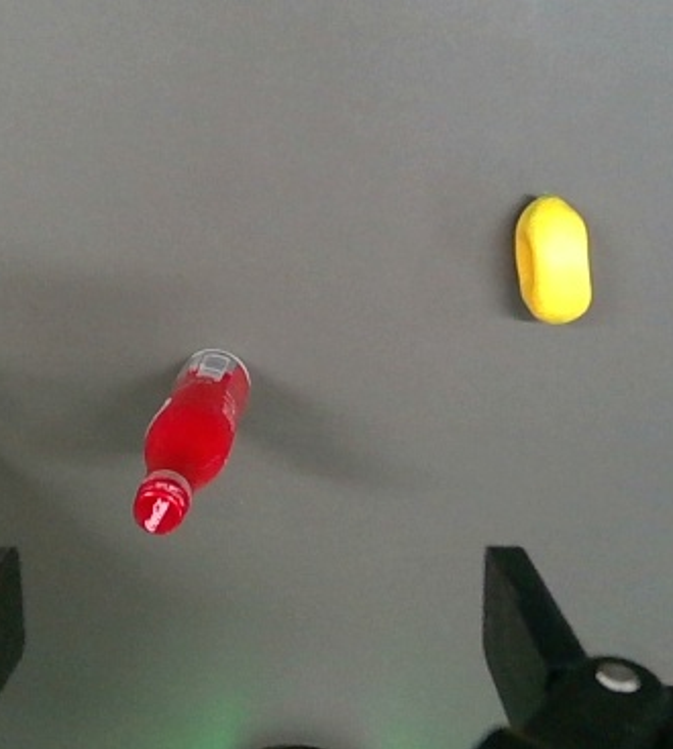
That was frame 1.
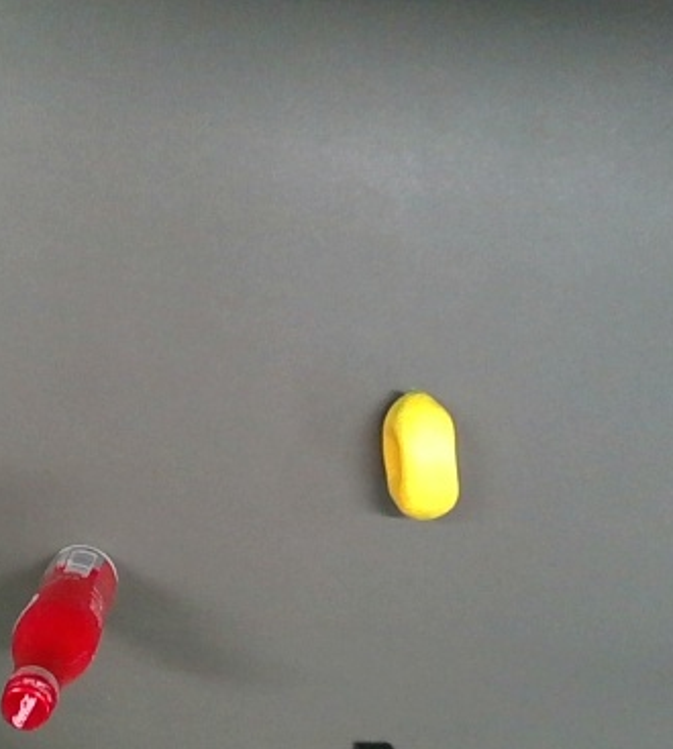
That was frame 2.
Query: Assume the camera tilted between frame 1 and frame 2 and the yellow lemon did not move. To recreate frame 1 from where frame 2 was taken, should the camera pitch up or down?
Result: down
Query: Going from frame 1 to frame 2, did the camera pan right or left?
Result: right
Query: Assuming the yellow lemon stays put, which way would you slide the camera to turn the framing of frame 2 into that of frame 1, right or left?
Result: left
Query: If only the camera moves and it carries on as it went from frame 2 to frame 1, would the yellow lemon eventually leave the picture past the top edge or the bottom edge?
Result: the top edge
